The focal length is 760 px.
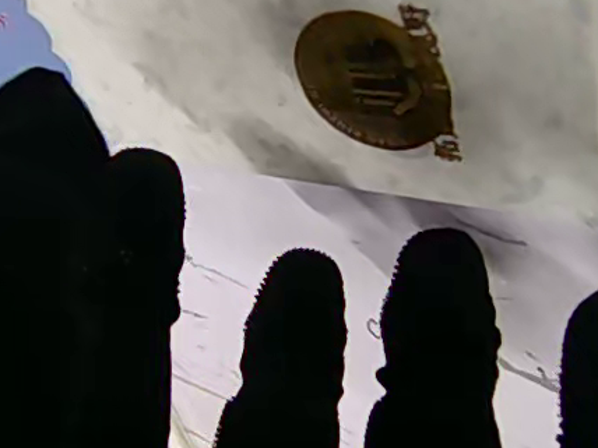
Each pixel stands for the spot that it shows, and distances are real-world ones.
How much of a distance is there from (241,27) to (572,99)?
60 mm

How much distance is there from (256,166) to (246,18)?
0.135 feet

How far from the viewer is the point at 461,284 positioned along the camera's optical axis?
14.1 cm

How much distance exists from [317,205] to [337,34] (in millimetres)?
49

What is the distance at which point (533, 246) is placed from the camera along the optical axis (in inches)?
5.63

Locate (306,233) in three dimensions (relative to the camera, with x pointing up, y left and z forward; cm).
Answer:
(-0.2, -0.1, 18.0)

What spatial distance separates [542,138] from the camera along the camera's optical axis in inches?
4.86

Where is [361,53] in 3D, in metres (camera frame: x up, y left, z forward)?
(0.029, -0.010, 0.130)

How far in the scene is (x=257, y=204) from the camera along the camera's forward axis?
0.598 ft

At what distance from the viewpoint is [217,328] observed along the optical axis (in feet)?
0.82

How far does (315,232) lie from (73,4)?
0.07m

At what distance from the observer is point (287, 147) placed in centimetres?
15.9

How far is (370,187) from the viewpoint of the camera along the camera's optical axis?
15.4 centimetres

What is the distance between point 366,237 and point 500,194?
38 mm

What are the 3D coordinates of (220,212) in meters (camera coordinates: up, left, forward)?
(0.003, 0.021, 0.194)

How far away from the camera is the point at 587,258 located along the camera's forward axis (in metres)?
0.14

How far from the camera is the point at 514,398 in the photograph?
18.6cm
